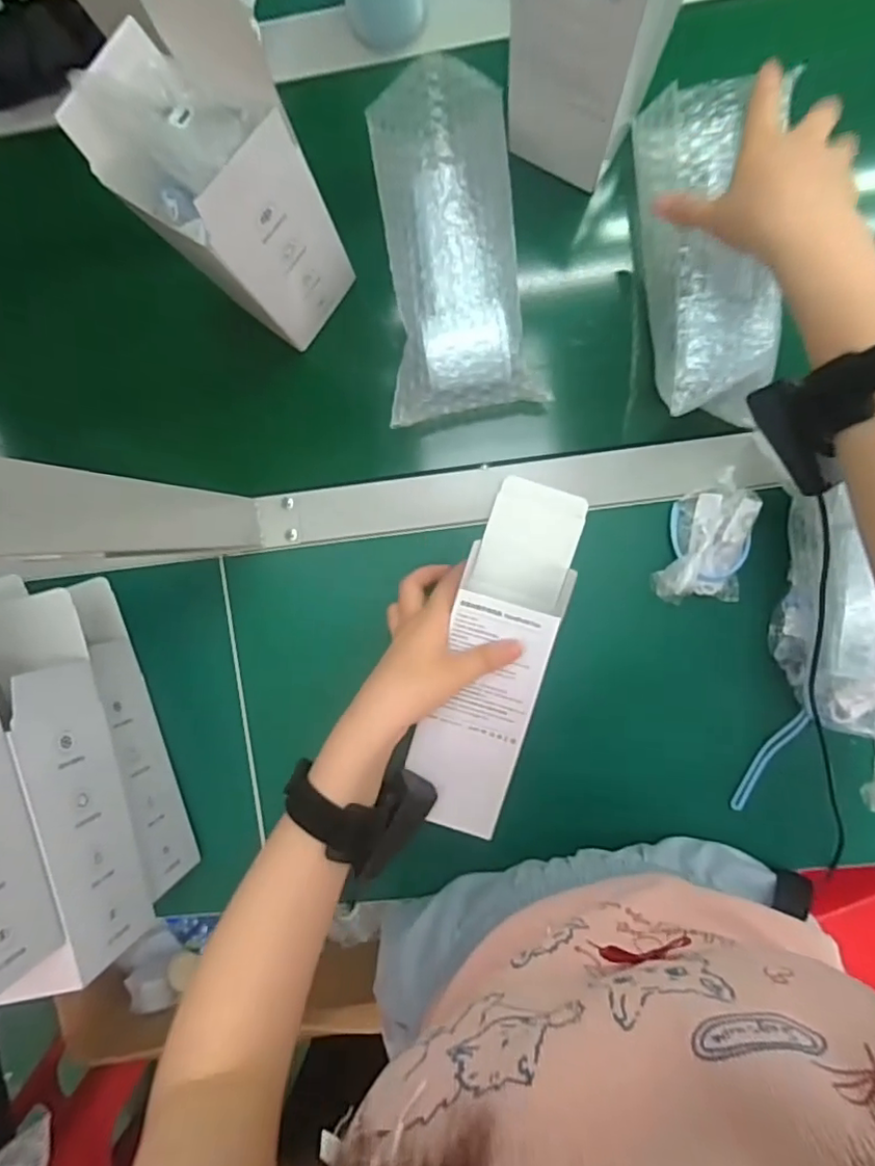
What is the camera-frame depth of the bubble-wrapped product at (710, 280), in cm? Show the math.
Edge pixels: (696, 84), (738, 427)
Real size across the line of sight ≈ 23.0 cm
Size in pixels = √((738 − 696)² + (427 − 84)²) = 346 px
Focal length ≈ 620 px
Distance from the camera = focal length × real size ÷ size in pixels = 620 × 23.0 ÷ 346 = 41.2 cm
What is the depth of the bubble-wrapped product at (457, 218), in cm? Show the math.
Edge pixels: (415, 60), (472, 413)
Real size across the line of sight ≈ 24.8 cm
Size in pixels = √((472 − 415)² + (413 − 60)²) = 358 px
Distance from the camera = focal length × real size ÷ size in pixels = 620 × 24.8 ÷ 358 = 42.9 cm
